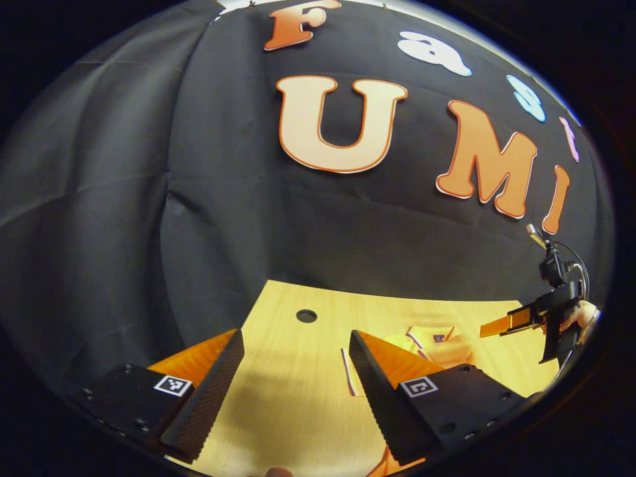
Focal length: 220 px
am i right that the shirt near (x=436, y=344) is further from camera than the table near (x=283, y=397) yes
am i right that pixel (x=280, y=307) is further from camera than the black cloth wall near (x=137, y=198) yes
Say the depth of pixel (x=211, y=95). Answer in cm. 36.6 centimetres
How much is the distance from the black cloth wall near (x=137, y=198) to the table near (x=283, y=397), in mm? 554 millimetres
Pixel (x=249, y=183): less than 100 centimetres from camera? yes
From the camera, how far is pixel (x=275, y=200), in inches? 20.9 inches
